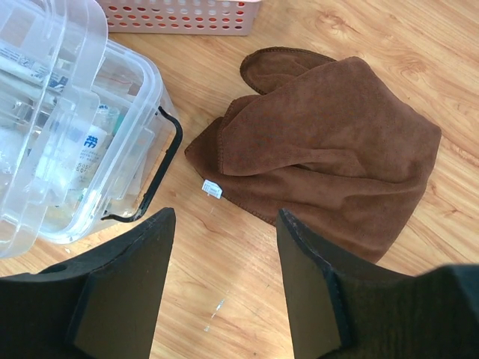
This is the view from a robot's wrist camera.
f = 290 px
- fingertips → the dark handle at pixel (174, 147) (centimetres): 15.2
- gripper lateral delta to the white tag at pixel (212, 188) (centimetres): 2.3 to the left
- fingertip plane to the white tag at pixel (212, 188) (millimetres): 131
